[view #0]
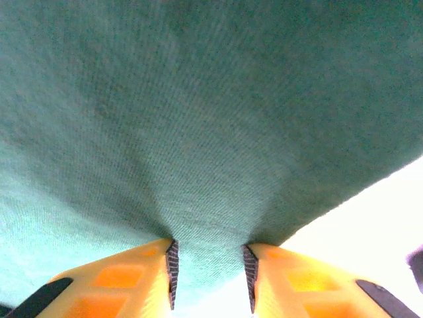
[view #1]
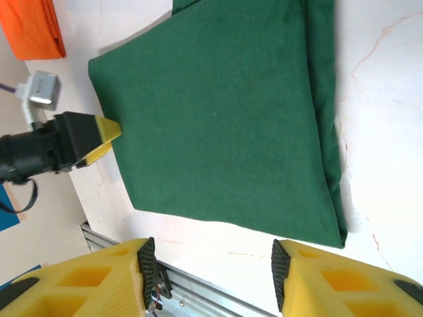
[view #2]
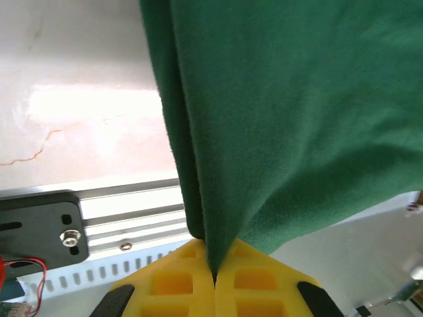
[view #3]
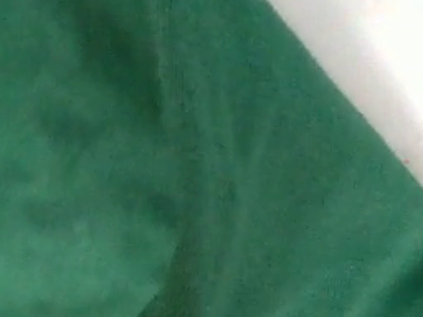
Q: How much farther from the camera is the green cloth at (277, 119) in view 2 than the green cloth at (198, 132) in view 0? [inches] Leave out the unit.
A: 3.6
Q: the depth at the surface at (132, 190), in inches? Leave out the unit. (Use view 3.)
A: 5.8
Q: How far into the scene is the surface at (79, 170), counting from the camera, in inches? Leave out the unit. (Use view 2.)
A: 7.0
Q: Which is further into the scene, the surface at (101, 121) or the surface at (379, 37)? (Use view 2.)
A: surface at (379, 37)
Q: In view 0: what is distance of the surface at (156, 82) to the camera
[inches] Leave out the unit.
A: 2.3
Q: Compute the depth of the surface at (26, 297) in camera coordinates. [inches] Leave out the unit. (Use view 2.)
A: 8.8
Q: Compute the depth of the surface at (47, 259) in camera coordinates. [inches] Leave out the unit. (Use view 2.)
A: 8.1
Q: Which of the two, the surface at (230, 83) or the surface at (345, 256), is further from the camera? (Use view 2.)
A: surface at (345, 256)
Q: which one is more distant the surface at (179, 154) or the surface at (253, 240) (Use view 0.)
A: surface at (253, 240)
